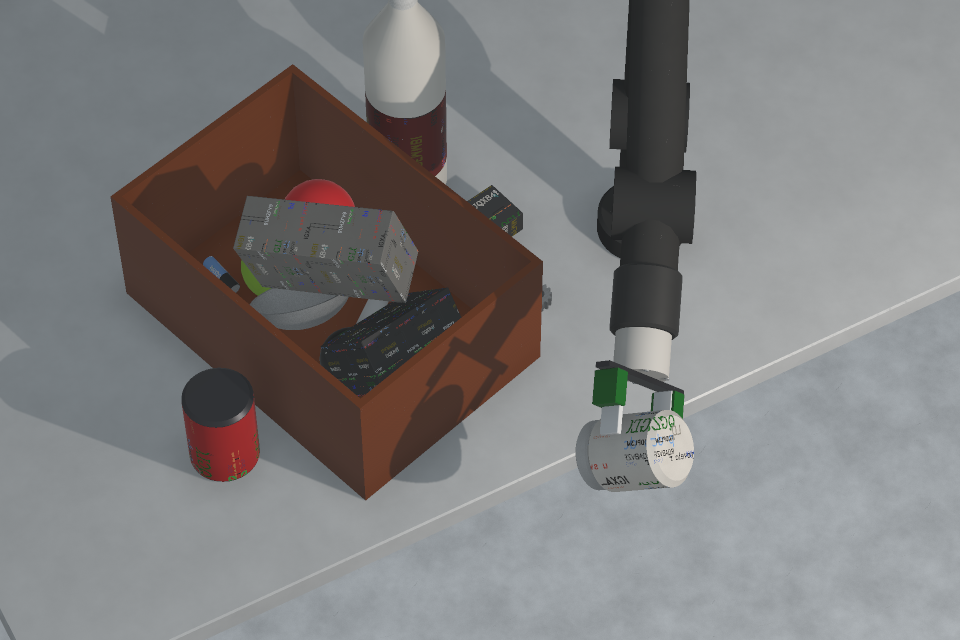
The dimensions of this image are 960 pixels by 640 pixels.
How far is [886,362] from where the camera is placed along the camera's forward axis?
4.06 m

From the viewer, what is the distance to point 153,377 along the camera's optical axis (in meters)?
3.07

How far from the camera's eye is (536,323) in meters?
3.03

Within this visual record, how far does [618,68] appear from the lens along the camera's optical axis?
3.33 m

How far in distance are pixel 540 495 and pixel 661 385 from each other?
110.8 centimetres

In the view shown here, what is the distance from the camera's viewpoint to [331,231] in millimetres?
2910

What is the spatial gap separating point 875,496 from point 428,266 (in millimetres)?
1033

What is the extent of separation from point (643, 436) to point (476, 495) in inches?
11.34

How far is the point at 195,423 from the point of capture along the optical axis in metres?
2.91

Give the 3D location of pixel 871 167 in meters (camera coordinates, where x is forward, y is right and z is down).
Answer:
(3.243, 0.443, -0.173)

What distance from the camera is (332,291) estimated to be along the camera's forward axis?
2.99 m

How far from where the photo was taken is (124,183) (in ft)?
10.59

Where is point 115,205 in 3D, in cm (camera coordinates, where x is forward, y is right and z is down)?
(300.5, -38.3, -12.0)

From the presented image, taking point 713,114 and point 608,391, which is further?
point 713,114

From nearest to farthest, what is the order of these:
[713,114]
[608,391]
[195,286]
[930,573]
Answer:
[608,391]
[195,286]
[713,114]
[930,573]

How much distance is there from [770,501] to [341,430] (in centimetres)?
115.0

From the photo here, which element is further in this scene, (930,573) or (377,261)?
(930,573)
